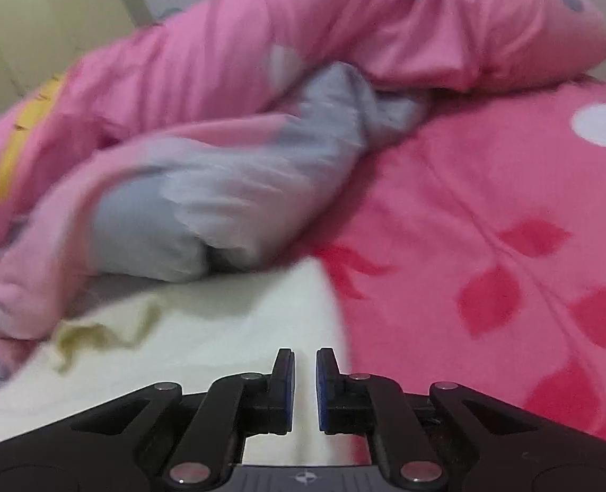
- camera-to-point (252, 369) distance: 242 mm.
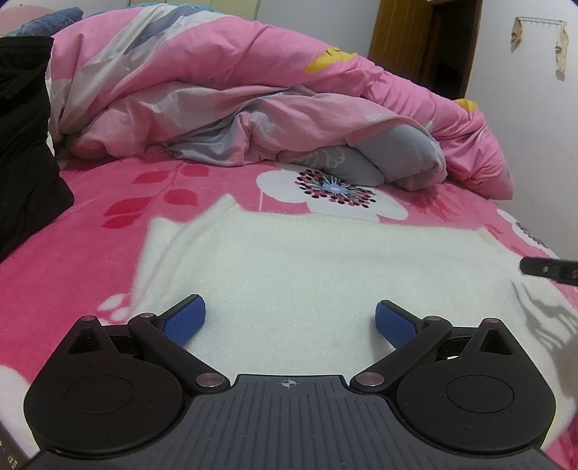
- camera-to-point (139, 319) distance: 90 mm.
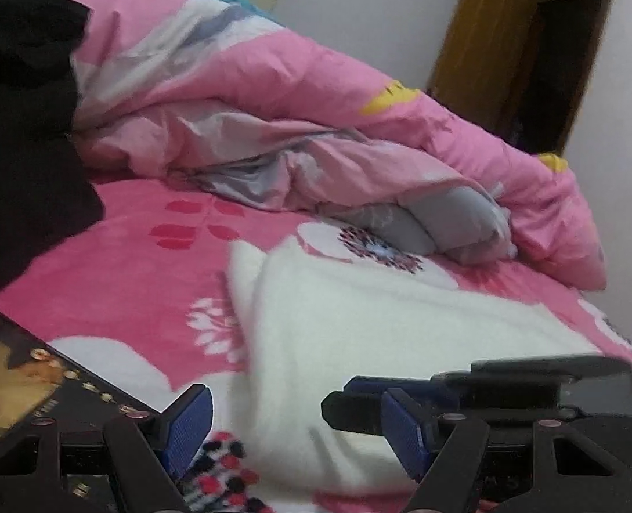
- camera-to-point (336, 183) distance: 638 mm.
